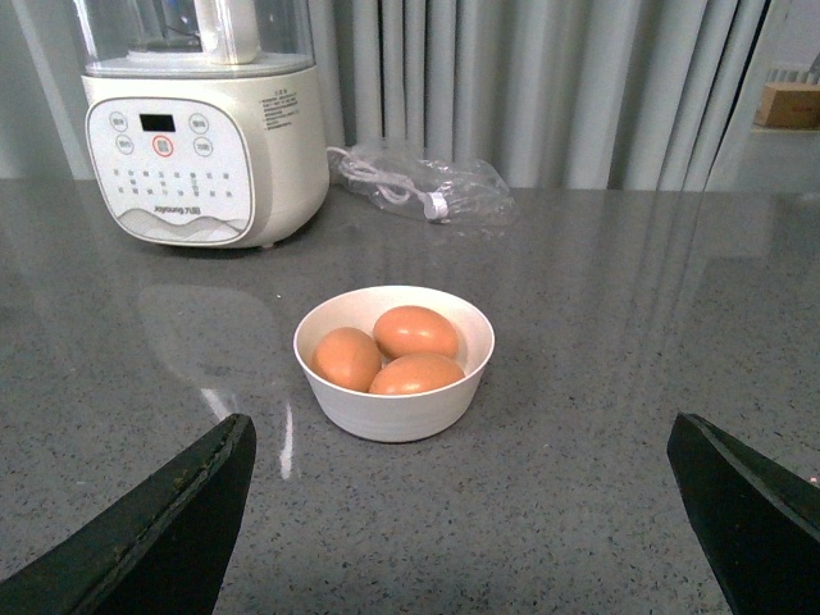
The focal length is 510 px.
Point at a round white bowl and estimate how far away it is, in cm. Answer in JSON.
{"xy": [372, 417], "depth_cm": 27.1}
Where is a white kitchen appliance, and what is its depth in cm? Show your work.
Position in the image: (206, 131)
Endpoints: (86, 130), (319, 109)
Apparent span = √((319 - 86)² + (130 - 109)²) = 234 px
Real span ≈ 21.0 cm
Distance = focal length · real span / apparent span = 510 · 21.0 / 234 = 45.8 cm
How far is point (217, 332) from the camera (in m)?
0.39
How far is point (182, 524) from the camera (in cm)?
7.5
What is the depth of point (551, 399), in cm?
32.5
